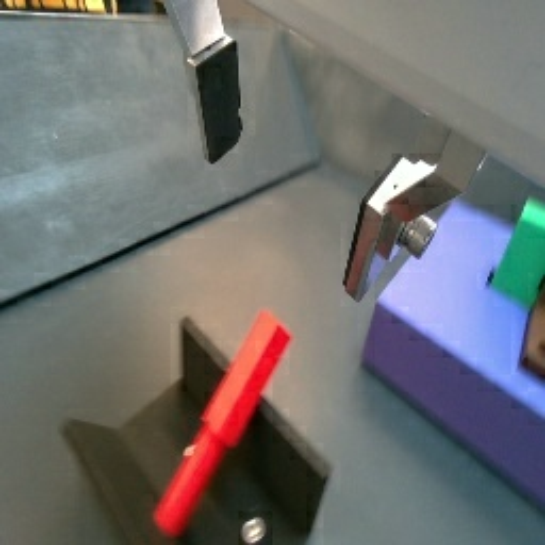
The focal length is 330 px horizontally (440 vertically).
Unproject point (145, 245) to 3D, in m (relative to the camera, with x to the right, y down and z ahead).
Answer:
(-0.133, -0.022, 0.364)

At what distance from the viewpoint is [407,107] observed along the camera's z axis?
493mm

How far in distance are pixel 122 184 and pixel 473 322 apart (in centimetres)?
34.8

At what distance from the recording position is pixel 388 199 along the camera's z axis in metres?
0.098

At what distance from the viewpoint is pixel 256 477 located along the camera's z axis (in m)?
0.206

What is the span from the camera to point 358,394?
269mm

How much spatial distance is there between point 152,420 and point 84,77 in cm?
29.5

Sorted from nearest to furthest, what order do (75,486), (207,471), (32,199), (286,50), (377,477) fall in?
(207,471)
(75,486)
(377,477)
(32,199)
(286,50)

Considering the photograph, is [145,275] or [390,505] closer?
[390,505]

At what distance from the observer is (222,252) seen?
376 mm

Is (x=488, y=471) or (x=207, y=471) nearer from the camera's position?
(x=207, y=471)

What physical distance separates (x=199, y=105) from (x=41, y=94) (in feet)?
0.904

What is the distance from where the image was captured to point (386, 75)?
64 mm

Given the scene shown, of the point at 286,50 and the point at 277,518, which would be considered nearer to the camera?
the point at 277,518

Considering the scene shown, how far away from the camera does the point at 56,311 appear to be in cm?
28.3

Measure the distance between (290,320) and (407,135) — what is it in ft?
1.076

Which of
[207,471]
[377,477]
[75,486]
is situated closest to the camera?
[207,471]

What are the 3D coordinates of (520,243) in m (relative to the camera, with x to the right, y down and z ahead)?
(0.211, -0.018, 0.273)

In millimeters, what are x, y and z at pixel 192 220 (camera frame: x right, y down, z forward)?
(-91, -48, 412)

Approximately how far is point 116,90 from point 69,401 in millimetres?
269

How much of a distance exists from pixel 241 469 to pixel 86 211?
0.806 feet

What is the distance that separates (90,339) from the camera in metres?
0.270

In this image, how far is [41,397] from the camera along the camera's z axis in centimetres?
23.0
